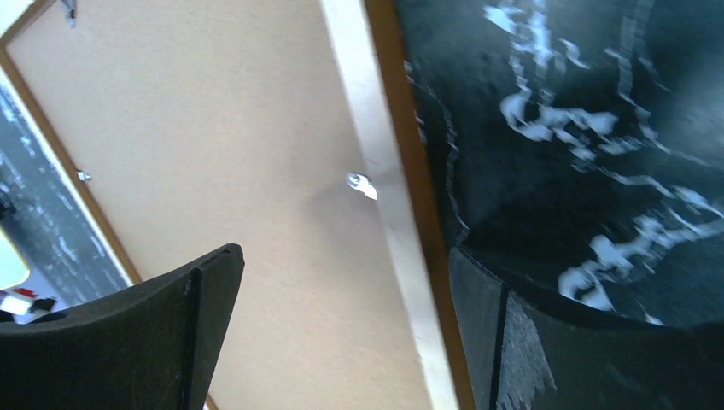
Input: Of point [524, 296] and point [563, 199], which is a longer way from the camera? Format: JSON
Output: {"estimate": "point [563, 199]"}
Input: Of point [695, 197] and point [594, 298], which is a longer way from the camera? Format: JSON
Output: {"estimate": "point [594, 298]"}
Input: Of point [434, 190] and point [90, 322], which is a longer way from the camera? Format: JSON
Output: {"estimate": "point [434, 190]"}
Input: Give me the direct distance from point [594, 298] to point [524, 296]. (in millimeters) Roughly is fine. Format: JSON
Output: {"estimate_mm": 68}
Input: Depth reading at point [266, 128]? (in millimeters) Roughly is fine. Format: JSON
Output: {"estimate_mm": 178}
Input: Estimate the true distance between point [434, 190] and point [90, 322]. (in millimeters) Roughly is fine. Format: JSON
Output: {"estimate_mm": 119}
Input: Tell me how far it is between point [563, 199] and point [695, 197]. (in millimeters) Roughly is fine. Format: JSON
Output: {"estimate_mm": 34}
